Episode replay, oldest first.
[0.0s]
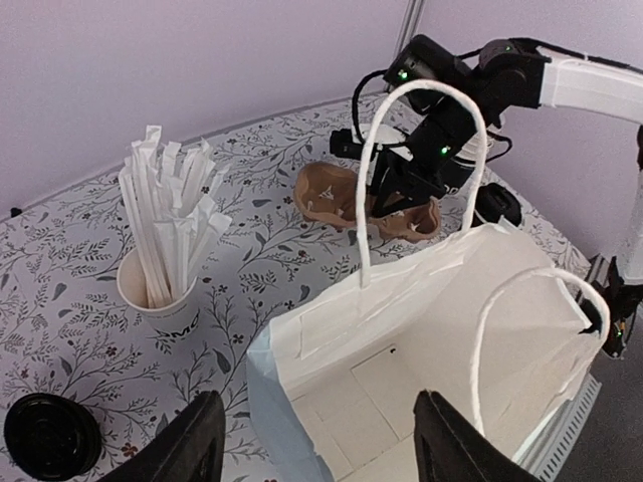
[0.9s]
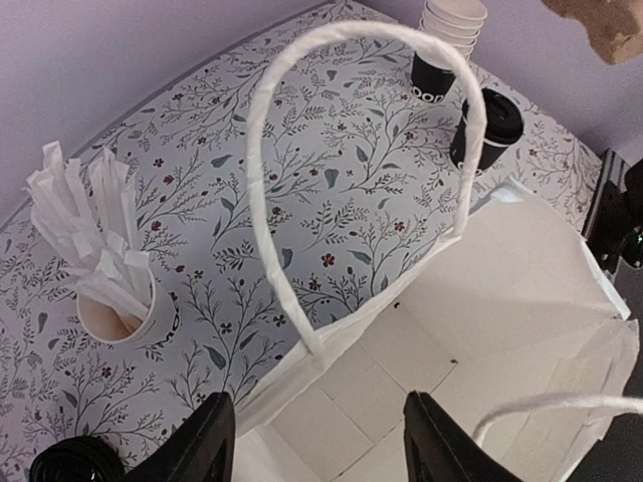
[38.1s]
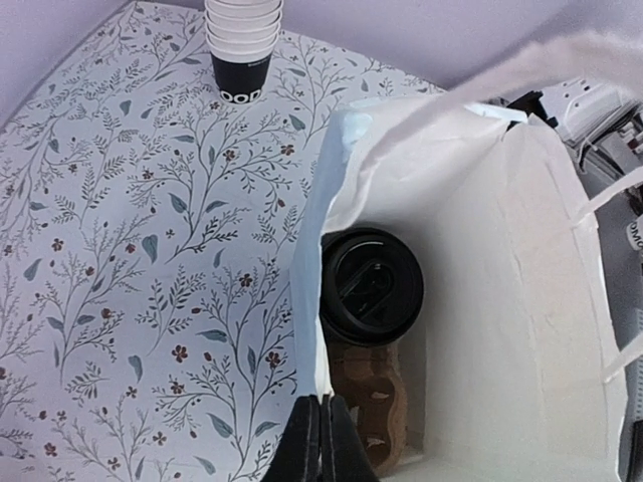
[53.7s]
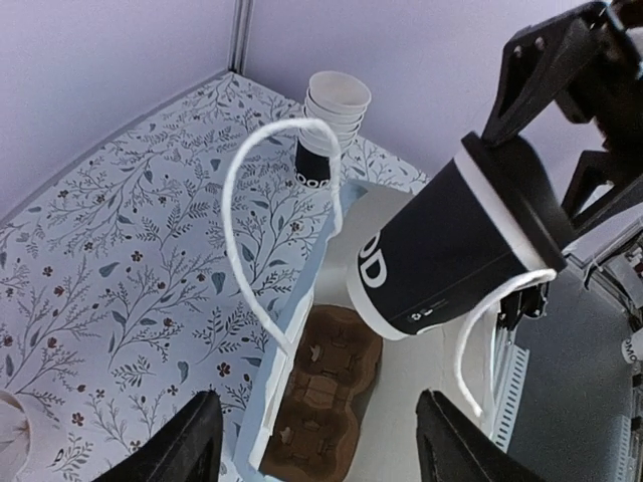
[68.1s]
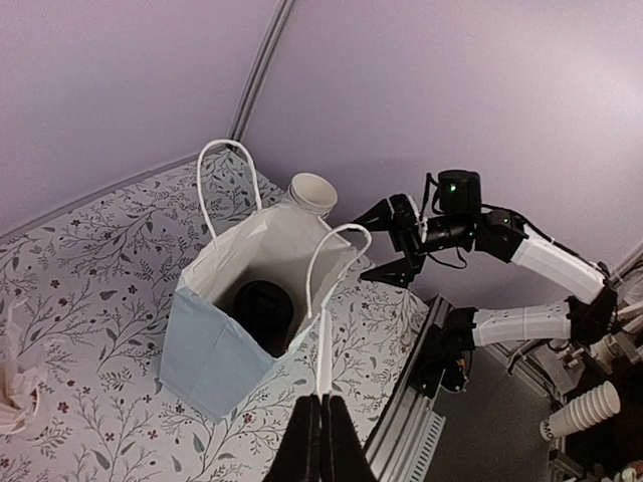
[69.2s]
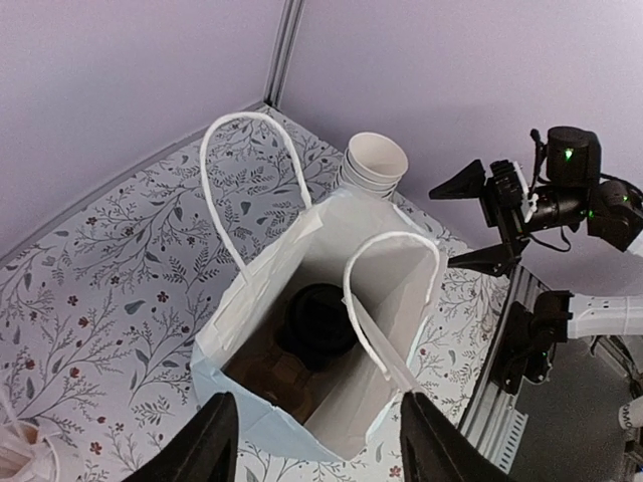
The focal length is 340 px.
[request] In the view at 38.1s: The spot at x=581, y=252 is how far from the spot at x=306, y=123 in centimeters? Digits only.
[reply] 38
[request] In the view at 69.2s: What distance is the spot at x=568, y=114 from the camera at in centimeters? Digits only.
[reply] 47
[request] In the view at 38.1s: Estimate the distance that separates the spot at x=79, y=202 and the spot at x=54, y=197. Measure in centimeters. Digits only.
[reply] 4
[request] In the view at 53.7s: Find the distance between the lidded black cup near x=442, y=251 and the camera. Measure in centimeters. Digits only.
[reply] 15
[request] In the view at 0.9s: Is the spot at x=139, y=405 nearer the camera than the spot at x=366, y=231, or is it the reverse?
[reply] spot at x=139, y=405
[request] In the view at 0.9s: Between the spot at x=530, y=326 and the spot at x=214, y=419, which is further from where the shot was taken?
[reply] spot at x=530, y=326
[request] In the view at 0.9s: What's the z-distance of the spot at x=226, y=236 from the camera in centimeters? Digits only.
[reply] 42
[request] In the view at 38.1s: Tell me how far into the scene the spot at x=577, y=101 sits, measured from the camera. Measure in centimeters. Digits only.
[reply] 32
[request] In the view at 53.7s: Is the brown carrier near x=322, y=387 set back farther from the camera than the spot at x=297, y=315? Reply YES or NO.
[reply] YES
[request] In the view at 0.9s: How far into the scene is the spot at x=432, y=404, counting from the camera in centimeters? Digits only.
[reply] 8
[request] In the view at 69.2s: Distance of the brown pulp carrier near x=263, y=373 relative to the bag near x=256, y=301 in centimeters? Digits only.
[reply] 19
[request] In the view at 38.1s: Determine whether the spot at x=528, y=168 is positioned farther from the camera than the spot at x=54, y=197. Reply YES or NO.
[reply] NO
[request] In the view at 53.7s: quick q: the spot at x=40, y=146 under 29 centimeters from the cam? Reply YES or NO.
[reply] NO
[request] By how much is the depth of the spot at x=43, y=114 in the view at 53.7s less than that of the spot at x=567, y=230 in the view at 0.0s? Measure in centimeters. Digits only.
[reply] 29
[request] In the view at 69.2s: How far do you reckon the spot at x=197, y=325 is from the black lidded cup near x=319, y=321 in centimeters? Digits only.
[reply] 19
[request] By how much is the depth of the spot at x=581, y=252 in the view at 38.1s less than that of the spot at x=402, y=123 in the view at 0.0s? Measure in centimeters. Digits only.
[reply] 64
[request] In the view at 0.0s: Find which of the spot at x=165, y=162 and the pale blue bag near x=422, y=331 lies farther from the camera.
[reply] pale blue bag near x=422, y=331
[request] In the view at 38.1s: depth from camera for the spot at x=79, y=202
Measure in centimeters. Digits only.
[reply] 35
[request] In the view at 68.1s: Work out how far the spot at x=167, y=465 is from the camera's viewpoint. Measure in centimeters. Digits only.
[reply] 36
